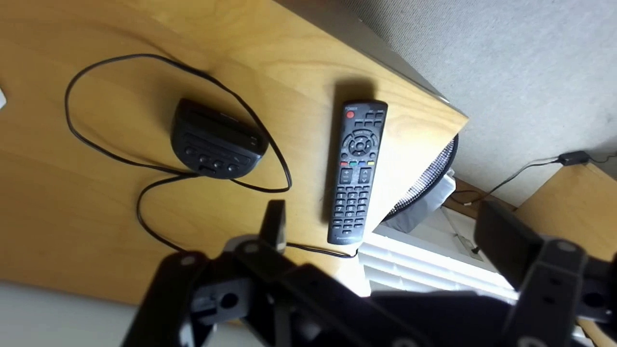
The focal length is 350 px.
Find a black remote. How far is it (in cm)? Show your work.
Pixel: (357, 193)
Edge pixels: (337, 169), (374, 175)
Apparent size = √((374 - 337)² + (175 - 169)²) = 37 px
Actual size ≈ 4.6 cm
Distance = focal length · actual size / apparent size = 350 · 4.6 / 37 = 43.5 cm
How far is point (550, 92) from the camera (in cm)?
127.4
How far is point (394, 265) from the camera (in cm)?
93.7
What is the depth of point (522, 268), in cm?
12.7
